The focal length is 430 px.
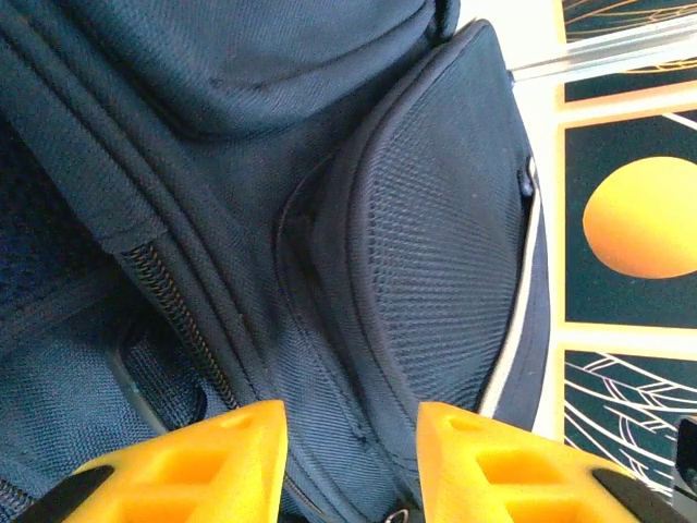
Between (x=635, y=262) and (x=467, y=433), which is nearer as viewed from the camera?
(x=467, y=433)

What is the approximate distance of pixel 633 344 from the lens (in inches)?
24.17

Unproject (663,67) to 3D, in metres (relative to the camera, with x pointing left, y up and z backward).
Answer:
(-0.468, 0.291, -0.629)

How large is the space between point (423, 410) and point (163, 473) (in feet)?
0.158

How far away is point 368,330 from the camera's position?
11.0cm

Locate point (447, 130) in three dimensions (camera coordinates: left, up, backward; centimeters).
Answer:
(-3.6, 4.8, -15.5)

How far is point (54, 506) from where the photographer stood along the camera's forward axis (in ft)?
0.181

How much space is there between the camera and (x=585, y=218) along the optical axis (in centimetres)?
66.1

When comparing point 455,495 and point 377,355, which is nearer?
point 455,495

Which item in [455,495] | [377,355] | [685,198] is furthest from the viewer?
[685,198]

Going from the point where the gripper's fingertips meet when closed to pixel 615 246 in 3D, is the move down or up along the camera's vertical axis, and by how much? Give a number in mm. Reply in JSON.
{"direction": "up", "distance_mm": 60}

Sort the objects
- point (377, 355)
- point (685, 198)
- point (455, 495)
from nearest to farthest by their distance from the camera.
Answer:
point (455, 495), point (377, 355), point (685, 198)

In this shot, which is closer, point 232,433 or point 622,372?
point 232,433

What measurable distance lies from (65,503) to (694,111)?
805 millimetres

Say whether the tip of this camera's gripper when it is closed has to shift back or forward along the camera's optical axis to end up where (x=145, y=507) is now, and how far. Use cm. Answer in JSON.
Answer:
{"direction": "back", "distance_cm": 3.5}

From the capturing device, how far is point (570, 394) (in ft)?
2.114

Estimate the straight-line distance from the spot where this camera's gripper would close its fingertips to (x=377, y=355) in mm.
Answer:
23

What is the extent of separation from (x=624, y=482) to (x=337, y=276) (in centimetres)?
7.1

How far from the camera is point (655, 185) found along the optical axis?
622 millimetres

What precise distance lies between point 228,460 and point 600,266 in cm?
70.4

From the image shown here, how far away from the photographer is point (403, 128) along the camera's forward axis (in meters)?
0.128

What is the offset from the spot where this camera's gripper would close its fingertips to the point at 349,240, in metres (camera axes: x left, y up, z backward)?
(0.001, 0.040, -0.013)

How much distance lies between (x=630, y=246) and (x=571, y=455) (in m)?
0.682

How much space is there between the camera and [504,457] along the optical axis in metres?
0.071

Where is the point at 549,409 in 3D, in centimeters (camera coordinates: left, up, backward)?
(-31.1, -22.2, -65.5)

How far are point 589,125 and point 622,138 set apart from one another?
5.1cm

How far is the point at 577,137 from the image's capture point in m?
0.677
